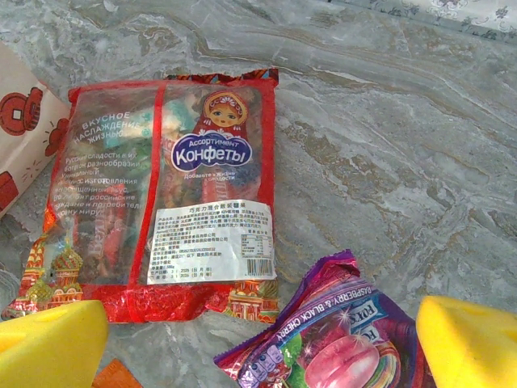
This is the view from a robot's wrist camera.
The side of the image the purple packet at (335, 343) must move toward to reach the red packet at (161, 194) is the left.
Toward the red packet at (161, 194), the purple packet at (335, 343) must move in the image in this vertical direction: up.
